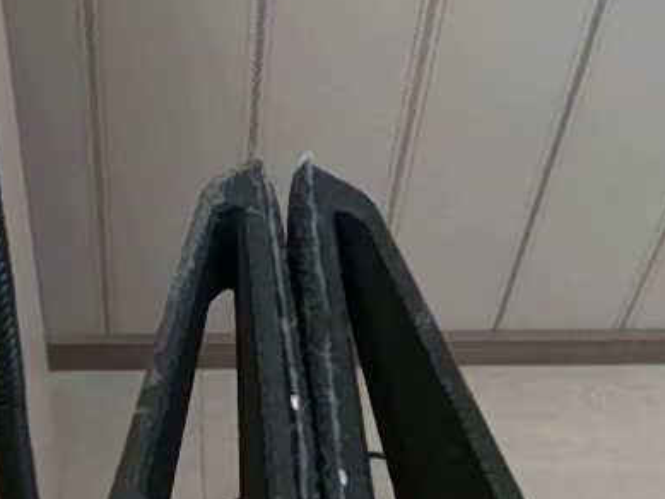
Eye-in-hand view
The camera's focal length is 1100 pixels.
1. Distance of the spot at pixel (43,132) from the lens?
approximately 0.892 meters
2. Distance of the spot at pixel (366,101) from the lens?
approximately 0.900 meters
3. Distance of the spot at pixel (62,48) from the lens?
approximately 0.828 meters
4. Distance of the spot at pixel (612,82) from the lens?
approximately 0.903 meters
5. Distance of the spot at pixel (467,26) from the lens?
approximately 0.850 meters
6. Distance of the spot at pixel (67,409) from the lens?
approximately 1.108 meters
